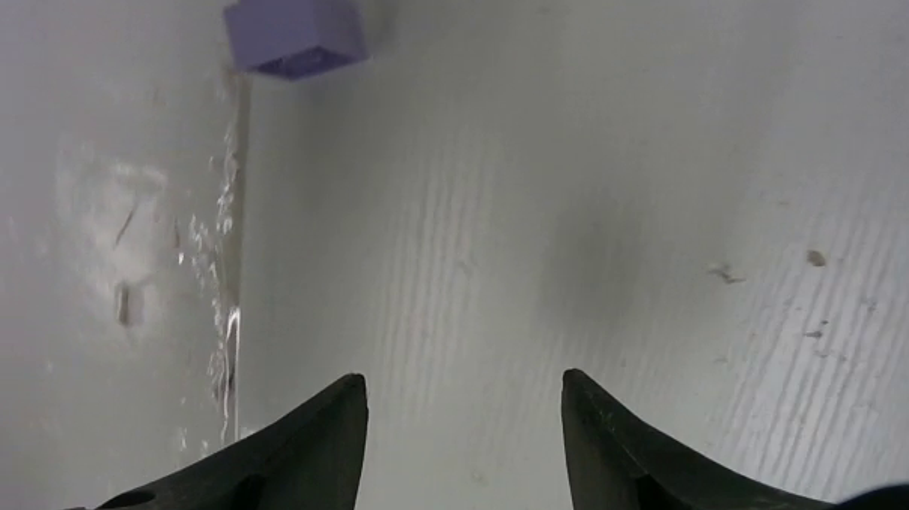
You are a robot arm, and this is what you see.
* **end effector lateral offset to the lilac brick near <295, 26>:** left by 5 centimeters
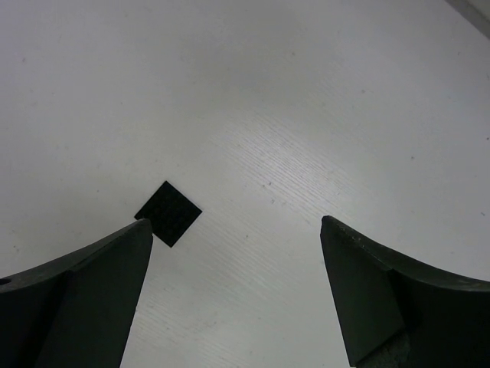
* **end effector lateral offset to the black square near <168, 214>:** left by 7 centimeters
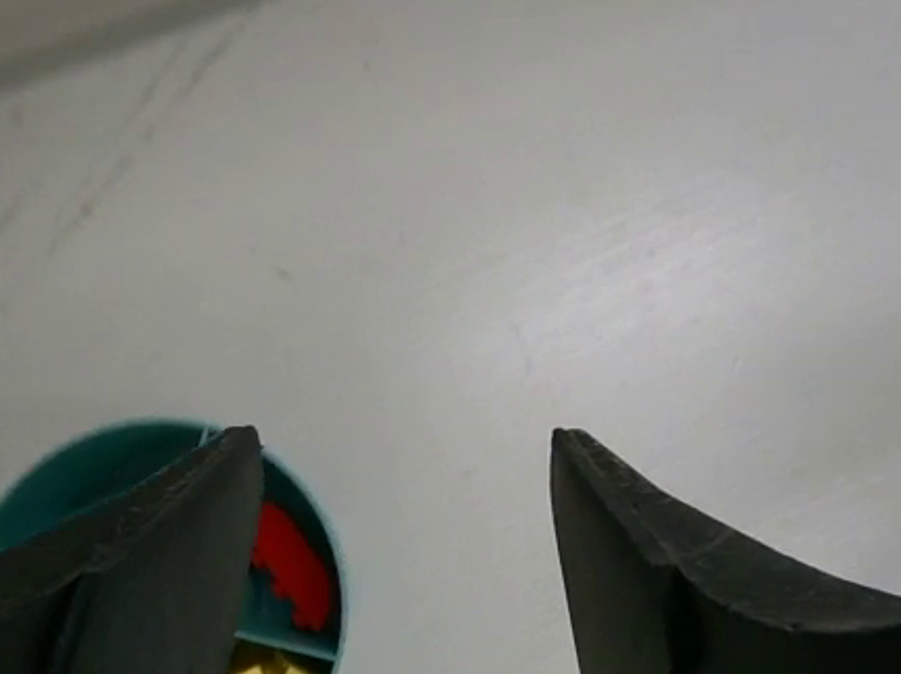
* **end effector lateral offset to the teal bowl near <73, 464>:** left by 14 centimeters
